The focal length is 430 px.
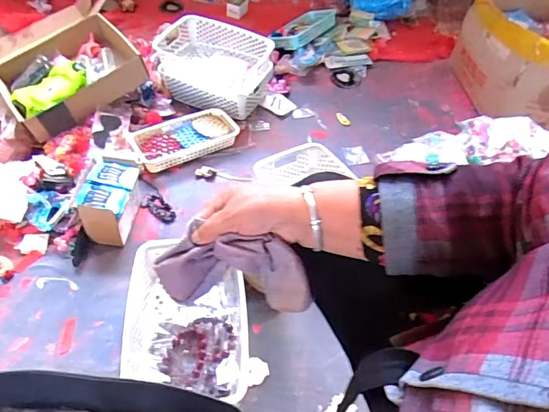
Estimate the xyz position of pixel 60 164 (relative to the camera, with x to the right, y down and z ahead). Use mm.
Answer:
(-496, -97, 965)

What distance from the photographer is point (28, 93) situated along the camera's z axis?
1.050 m

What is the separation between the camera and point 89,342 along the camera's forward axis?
784 millimetres

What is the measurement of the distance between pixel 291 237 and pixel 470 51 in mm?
1193

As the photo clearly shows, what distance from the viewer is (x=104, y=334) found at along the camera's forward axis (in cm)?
79.6

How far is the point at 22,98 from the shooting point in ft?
3.428

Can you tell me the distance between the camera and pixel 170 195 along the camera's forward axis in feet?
3.312

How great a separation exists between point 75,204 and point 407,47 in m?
1.246

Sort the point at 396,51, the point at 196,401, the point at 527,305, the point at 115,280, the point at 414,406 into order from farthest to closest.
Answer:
1. the point at 396,51
2. the point at 115,280
3. the point at 196,401
4. the point at 414,406
5. the point at 527,305

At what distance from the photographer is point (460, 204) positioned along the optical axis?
37.3 centimetres

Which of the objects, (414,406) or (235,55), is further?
(235,55)

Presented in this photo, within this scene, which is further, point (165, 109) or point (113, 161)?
point (165, 109)

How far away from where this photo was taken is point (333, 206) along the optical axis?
396 mm

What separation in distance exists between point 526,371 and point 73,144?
40.08 inches

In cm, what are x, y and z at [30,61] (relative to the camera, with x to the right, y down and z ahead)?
(-66.2, -39.2, 111.2)

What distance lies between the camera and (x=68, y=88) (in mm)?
1036

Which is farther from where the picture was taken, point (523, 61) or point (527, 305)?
point (523, 61)

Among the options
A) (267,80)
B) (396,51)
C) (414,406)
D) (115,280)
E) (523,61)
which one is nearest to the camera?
(414,406)

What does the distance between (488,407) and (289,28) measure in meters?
1.446

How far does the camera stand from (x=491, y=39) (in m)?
1.213

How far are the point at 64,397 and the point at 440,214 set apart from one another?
22.06 inches

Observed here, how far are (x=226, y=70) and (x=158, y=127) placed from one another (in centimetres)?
26.2

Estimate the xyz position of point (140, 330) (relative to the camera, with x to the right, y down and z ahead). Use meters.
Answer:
(-0.239, 0.220, 0.762)
